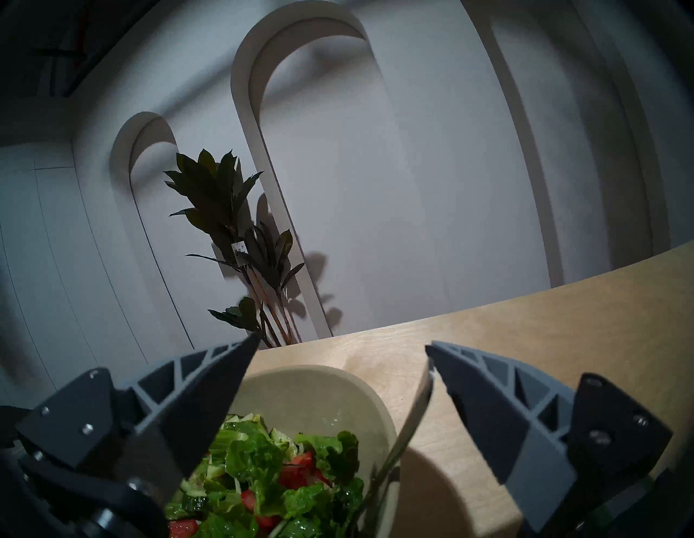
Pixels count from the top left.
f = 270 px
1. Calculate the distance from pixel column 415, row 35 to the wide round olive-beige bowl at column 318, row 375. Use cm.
153 cm.
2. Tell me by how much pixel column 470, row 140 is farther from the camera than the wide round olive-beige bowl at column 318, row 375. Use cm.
94 cm.
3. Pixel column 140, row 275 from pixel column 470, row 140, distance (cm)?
238 cm.
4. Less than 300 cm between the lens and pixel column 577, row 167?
Yep.
